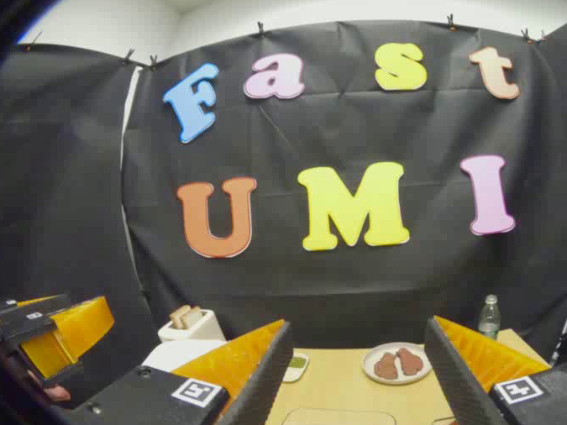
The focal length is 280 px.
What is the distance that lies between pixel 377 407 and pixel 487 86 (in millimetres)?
1277

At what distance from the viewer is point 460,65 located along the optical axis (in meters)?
0.760

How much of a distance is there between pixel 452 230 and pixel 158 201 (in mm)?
1063

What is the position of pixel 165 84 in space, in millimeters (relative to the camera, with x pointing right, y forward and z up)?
(-535, 929, 586)

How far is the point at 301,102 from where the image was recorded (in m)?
0.902

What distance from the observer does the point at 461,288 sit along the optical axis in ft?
2.406

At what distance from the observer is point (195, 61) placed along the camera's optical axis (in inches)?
37.19

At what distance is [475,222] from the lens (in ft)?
2.404

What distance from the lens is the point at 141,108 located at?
3.013ft

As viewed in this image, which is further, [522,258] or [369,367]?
[522,258]

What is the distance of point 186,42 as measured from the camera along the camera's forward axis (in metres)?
0.938

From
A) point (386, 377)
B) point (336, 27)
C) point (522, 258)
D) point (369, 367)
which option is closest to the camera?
point (386, 377)

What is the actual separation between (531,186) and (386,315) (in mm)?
763

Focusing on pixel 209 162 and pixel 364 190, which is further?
pixel 209 162

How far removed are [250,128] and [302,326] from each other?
808 mm

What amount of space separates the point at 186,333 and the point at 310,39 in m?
1.266

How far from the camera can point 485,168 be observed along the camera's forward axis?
72.8cm

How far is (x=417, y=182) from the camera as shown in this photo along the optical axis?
2.658 feet

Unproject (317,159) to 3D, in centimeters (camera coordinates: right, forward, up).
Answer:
(11.1, 89.2, 20.4)

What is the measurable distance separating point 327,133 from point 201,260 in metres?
0.672

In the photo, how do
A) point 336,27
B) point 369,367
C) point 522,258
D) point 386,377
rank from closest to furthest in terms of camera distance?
1. point 386,377
2. point 369,367
3. point 522,258
4. point 336,27

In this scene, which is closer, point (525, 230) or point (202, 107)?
point (525, 230)

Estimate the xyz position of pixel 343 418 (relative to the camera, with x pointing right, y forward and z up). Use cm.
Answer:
(9.0, 42.7, -52.3)
